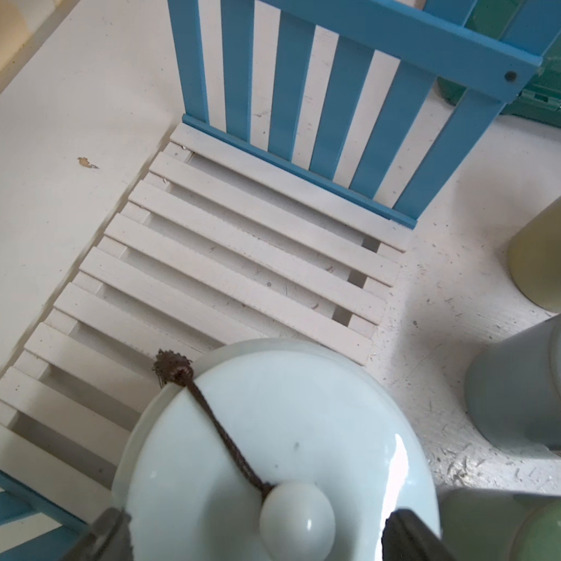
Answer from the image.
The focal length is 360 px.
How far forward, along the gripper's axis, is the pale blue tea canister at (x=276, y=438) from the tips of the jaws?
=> 22 millimeters
